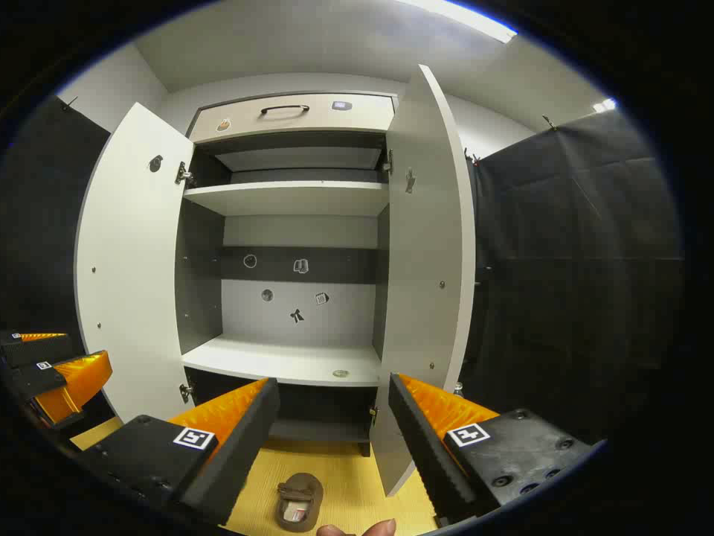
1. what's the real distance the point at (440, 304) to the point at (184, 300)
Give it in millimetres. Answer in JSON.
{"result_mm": 554}
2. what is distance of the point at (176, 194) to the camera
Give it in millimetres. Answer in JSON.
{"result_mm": 387}
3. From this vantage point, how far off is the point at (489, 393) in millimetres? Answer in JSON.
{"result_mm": 903}
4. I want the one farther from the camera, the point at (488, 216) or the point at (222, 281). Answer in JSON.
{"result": "point at (488, 216)"}
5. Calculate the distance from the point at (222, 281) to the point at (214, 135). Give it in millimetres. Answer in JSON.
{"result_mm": 518}
